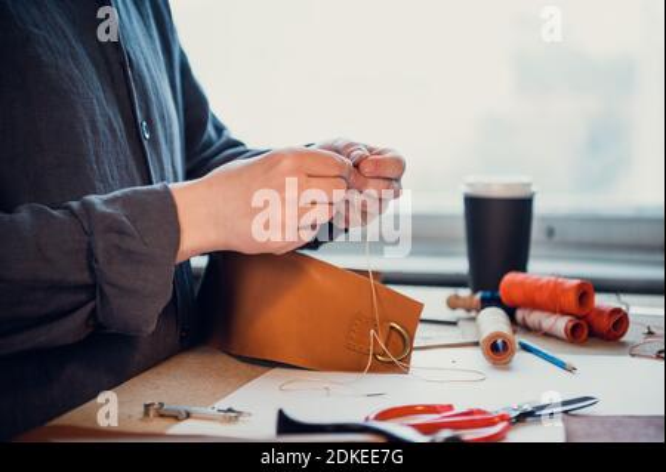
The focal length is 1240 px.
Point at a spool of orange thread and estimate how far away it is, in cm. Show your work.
Location: (548, 293)
Opposite edges: (500, 287), (594, 299)
Size in the image = sqrt((594 - 500)**2 + (299 - 287)**2) = 95 px
Real size ~ 10.9 cm
Depth = focal length * real size / size in the image = 1240 * 10.9 / 95 = 142.3 cm
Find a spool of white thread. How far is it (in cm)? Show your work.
Location: (496, 336)
Opposite edges: (489, 307), (503, 364)
Size in the image = sqrt((503 - 489)**2 + (364 - 307)**2) = 59 px
Real size ~ 6.3 cm
Depth = focal length * real size / size in the image = 1240 * 6.3 / 59 = 132.4 cm
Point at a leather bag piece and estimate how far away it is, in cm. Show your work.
Location: (304, 312)
Opposite edges: (203, 292), (413, 336)
Size in the image = sqrt((413 - 203)**2 + (336 - 292)**2) = 215 px
Real size ~ 21.7 cm
Depth = focal length * real size / size in the image = 1240 * 21.7 / 215 = 125.2 cm
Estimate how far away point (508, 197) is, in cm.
161.0
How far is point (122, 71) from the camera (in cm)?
123.5
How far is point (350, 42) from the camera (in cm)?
191.3
